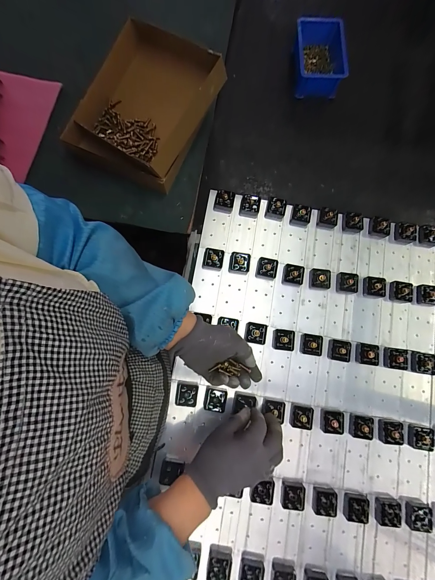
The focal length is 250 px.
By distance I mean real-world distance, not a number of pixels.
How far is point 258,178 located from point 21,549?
58.2 centimetres

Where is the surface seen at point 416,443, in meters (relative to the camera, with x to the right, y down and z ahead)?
(0.333, 0.257, 0.424)

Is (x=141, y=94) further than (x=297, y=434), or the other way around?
(x=141, y=94)

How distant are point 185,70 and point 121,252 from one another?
47.6 cm

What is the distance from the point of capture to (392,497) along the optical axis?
419 mm

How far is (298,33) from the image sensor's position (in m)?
0.57

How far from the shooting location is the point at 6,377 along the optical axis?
15.5 centimetres

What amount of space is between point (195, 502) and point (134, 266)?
303mm

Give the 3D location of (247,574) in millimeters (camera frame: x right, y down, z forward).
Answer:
(46, 438, 391)

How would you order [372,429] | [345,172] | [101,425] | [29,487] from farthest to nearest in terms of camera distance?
[345,172] > [372,429] > [101,425] > [29,487]

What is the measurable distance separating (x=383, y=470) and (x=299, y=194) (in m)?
0.53

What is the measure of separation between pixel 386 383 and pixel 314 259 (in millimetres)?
255

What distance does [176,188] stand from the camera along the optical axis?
519mm

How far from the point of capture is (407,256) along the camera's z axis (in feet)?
1.64

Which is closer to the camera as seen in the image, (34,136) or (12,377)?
(12,377)

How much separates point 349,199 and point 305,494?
22.12 inches

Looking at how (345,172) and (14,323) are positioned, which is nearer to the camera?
(14,323)

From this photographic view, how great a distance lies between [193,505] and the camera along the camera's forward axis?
31.2 centimetres

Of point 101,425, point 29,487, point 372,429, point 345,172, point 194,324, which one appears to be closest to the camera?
point 29,487

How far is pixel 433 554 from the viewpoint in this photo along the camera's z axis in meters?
0.41

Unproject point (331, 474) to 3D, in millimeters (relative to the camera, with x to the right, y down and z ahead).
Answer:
(190, 308, 424)

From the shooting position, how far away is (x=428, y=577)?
40.2 cm

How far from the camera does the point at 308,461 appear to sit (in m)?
0.43
